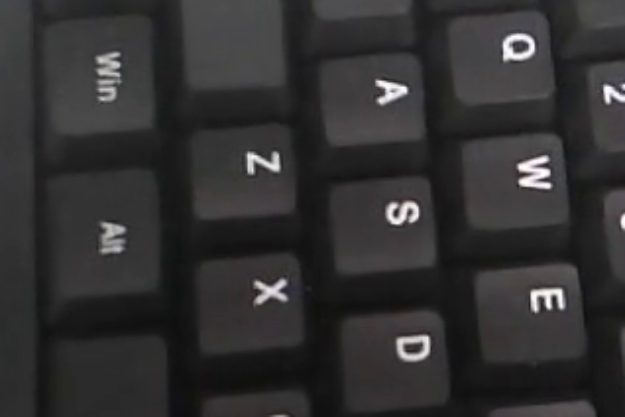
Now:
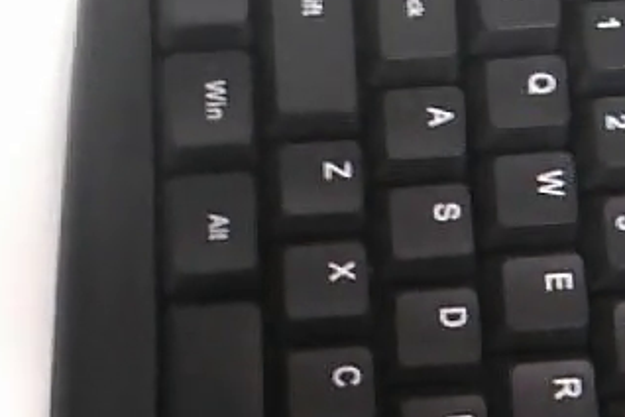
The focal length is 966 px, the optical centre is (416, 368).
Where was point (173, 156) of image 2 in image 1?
[57, 148]
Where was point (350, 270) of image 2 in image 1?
[281, 290]
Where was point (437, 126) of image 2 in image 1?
[388, 104]
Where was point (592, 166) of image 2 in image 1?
[586, 150]
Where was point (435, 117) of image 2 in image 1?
[386, 92]
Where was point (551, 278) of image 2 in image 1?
[537, 295]
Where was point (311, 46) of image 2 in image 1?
[228, 6]
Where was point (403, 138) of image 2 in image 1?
[346, 120]
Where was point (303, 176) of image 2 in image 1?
[220, 171]
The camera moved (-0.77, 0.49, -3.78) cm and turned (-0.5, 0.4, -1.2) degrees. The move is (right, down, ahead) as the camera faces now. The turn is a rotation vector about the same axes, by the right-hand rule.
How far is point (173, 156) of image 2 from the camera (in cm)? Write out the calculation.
In image 1: (57, 148)
Lens distortion: small
Corrected for the turn = (57, 148) rotated by (0.5, -0.4, 1.2) degrees = (53, 131)
Disparity in x = 53 - 173 = -120 px
Pixels from centre = 53 - 416 = -363 px
Depth = (focal length · move right - pixels from centre · move ahead) / disparity = (966 · (-0.77) - (-363) · (-3.78)) / (-120) = (-743.82 - 1372.14) / (-120) = -2115.96 / (-120) = 17.6 cm
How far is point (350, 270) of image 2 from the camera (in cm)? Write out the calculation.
In image 1: (281, 290)
Lens distortion: small
Corrected for the turn = (281, 290) rotated by (0.5, -0.4, 1.2) degrees = (276, 279)
Disparity in x = 276 - 350 = -74 px
Pixels from centre = 276 - 416 = -140 px
Depth = (focal length · move right - pixels from centre · move ahead) / disparity = (966 · (-0.77) - (-140) · (-3.78)) / (-74) = (-743.82 - 529.2) / (-74) = -1273.02 / (-74) = 17.2 cm
